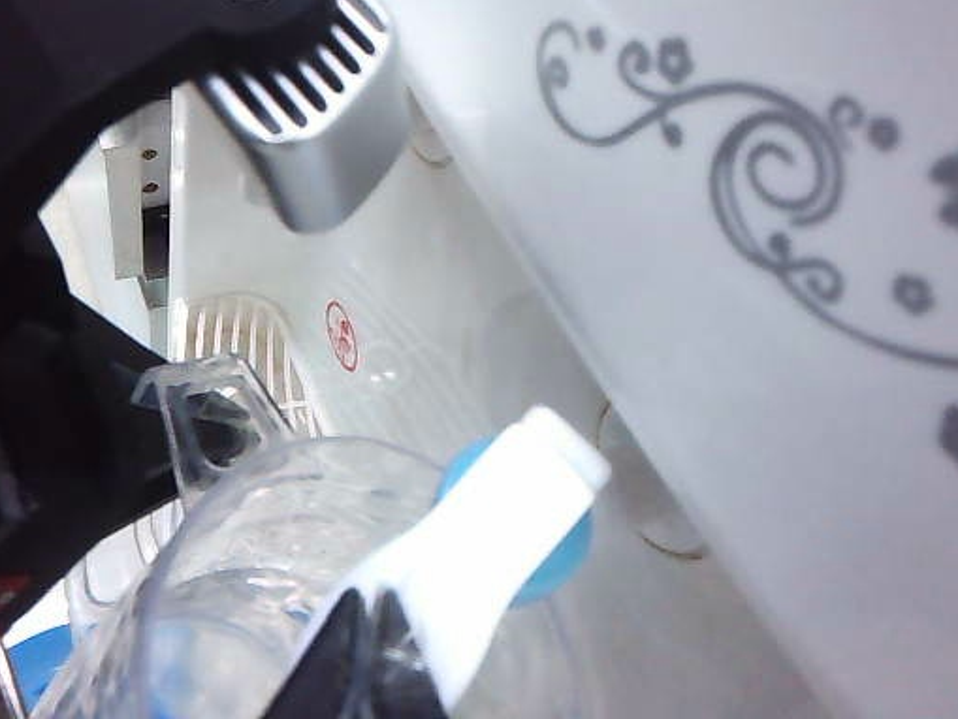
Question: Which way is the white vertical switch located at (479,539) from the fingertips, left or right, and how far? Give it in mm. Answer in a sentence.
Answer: Measured sideways from the fingers, the position of the white vertical switch located at (479,539) is 13 millimeters right.

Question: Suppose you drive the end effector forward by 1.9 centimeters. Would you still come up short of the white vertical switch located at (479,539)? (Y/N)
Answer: N.

